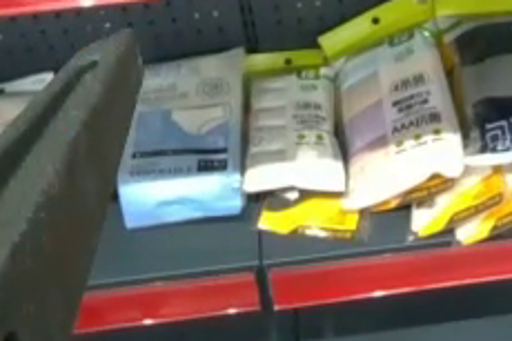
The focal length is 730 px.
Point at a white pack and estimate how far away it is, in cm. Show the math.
Pixel: (292, 150)
Endpoints: (248, 121), (335, 121)
Size in pixels = 335 − 248 = 87 px
True size ≈ 8.7 cm
Depth = focal length × true size / size in pixels = 730 × 8.7 / 87 = 73.0 cm
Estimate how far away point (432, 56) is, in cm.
73.7
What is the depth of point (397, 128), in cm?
69.3
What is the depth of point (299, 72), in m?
0.79
